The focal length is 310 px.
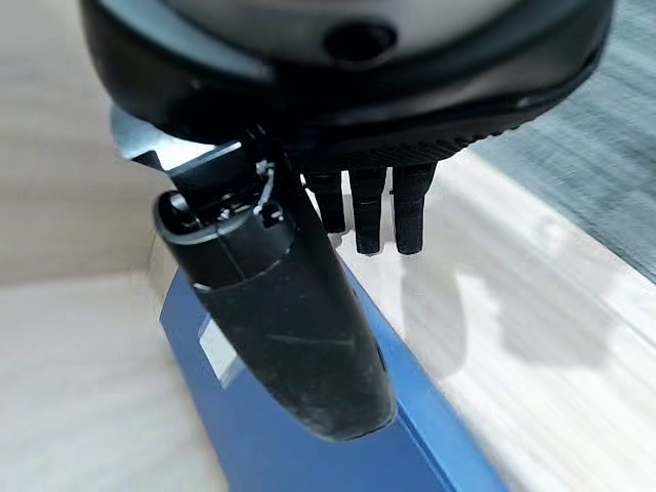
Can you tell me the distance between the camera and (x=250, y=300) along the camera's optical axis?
63 millimetres

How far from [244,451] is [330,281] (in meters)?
0.239

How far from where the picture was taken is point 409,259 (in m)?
0.184

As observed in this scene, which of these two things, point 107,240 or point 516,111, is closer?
point 516,111

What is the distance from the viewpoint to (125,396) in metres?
0.293

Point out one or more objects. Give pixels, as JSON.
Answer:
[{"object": "blue folder", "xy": [308, 451]}]

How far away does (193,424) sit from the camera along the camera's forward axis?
30.2 cm

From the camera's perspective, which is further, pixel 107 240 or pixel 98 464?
pixel 107 240

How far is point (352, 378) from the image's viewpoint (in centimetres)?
7.9

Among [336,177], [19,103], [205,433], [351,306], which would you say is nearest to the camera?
[351,306]

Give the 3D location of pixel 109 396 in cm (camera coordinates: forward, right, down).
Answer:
(28.6, -20.0, 13.0)

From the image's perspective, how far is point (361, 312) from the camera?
3.04 inches

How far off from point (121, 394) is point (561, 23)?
373 mm

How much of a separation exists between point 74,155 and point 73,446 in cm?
25.3

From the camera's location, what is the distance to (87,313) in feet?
1.113

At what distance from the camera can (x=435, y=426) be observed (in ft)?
0.484

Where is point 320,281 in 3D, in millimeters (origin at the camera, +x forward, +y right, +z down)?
(66, -1, 5)
